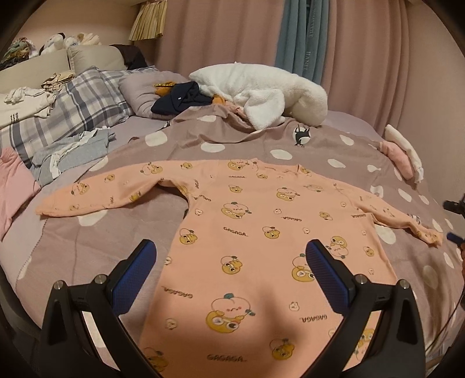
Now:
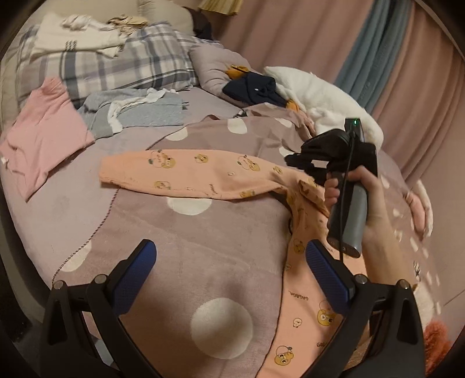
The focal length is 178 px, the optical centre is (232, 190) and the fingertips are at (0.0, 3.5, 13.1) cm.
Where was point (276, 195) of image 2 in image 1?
[170, 190]
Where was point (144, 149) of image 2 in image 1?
[71, 184]
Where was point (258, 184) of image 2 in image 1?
[143, 184]
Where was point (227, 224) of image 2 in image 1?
[115, 227]
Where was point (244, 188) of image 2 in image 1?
[133, 192]
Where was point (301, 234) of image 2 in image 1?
[195, 222]
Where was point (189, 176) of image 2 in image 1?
[96, 195]
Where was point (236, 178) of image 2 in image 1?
[129, 185]
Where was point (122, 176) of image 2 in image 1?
[50, 208]
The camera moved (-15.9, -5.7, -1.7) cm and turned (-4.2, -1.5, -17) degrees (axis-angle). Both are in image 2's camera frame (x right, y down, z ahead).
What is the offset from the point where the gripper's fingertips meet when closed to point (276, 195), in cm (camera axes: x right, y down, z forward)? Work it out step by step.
In image 1: (170, 190)
Lens distortion: small
Corrected for the turn = (170, 190) rotated by (4.2, 1.5, 17) degrees = (179, 160)
Disparity in x = 179 − 276 = -97 px
Pixels from centre = 179 − 232 = -53 px
Depth = (focal length × move right − pixels from centre × move ahead) ÷ disparity = (178 × (-15.9) − (-53) × (-1.7)) ÷ (-97) = (-2830.2 − 90.1) ÷ (-97) = -2920.3 ÷ (-97) = 30.1 cm
Right of the camera ≈ 7.6 cm
Down from the camera ≈ 1.0 cm
Offset = (right, down, depth) − fingertips = (7.6, 1.0, 30.1) − (0.0, 3.5, 13.1) = (7.6, -2.5, 17.0) cm
Between the fingers? no
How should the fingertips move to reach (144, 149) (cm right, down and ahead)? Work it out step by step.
In image 1: (71, 184)
Lens distortion: too large to triangulate
Depth ≈ 28.3 cm
Right of the camera ≈ -15.7 cm
Down from the camera ≈ -7.1 cm
Offset = (right, down, depth) − fingertips = (-15.7, -7.1, 28.3) − (0.0, 3.5, 13.1) = (-15.7, -10.6, 15.2) cm
Between the fingers? no
